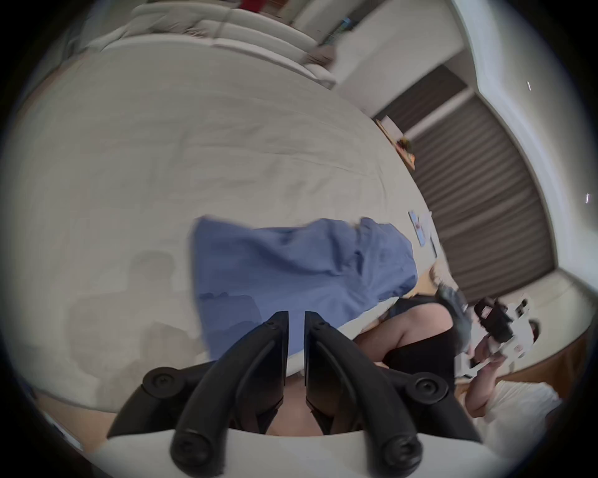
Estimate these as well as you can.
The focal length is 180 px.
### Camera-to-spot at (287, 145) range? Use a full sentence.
The spot at (287, 145) has a depth from the camera of 319 millimetres.

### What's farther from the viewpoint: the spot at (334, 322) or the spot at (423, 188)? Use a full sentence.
Between the spot at (423, 188) and the spot at (334, 322), the one that lies farther from the camera is the spot at (423, 188).

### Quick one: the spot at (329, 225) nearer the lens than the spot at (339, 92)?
Yes

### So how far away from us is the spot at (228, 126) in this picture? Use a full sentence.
From the lens, the spot at (228, 126) is about 252 millimetres away.

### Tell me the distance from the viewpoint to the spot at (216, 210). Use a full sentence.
The spot at (216, 210) appears at a camera distance of 193 millimetres.

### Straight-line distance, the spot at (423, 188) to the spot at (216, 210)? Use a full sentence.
The actual distance between the spot at (423, 188) and the spot at (216, 210) is close to 3560 millimetres.

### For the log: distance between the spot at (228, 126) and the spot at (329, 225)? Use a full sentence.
The straight-line distance between the spot at (228, 126) and the spot at (329, 225) is 246 millimetres.

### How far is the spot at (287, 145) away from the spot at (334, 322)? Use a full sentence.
From the spot at (287, 145) to the spot at (334, 322) it is 324 millimetres.

